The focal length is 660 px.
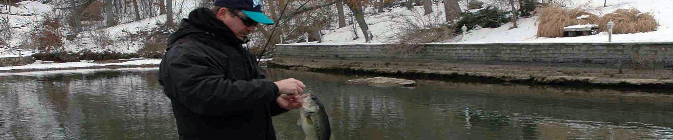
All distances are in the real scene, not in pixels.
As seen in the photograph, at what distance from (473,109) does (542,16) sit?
463 inches

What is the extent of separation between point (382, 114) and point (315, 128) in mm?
9466

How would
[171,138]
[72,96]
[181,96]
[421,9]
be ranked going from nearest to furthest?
[181,96], [171,138], [72,96], [421,9]

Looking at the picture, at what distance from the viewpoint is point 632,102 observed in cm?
1380

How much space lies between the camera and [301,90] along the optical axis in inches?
109

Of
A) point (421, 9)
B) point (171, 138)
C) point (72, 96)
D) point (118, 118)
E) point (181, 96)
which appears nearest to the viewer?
point (181, 96)

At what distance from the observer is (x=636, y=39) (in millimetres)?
18953

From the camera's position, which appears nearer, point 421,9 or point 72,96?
point 72,96

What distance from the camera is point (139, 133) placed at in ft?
35.7

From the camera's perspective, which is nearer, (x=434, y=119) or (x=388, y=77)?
(x=434, y=119)

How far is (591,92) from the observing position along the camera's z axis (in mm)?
15969

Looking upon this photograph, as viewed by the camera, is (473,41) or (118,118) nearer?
(118,118)

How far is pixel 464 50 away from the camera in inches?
866

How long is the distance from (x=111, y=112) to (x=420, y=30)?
13989 millimetres

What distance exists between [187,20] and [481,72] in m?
18.8

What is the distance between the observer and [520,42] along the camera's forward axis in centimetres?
2016

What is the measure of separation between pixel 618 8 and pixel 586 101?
1219cm

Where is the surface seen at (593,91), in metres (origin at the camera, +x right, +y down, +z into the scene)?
(6.33, 0.53, 16.20)

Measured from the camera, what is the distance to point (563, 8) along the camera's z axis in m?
23.7

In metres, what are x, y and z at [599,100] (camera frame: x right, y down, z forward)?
(5.70, 0.67, 14.28)

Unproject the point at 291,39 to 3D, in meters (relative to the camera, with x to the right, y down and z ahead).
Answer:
(-2.65, -1.82, 38.97)

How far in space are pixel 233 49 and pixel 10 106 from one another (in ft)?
50.7

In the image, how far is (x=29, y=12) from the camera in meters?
54.8
